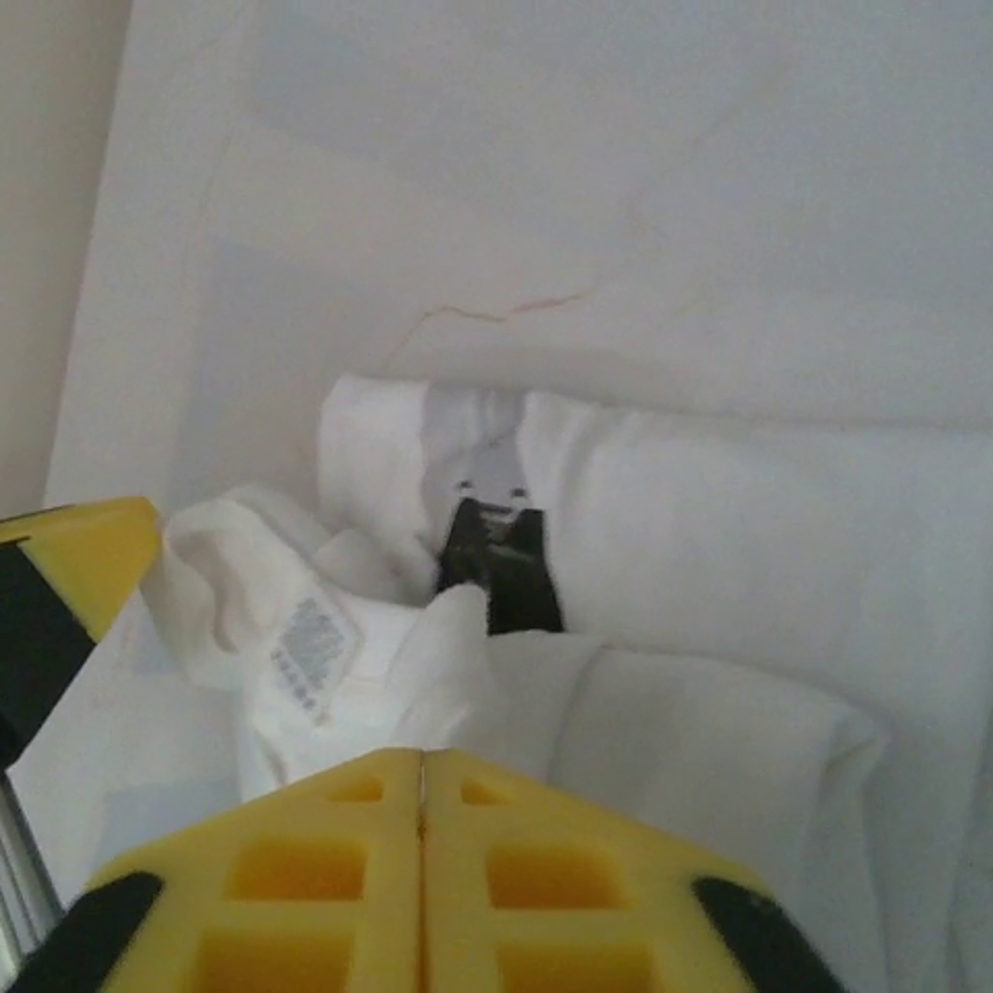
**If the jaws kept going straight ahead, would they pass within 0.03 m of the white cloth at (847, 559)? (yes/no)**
No.

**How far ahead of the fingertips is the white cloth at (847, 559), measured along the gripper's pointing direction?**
64 mm.

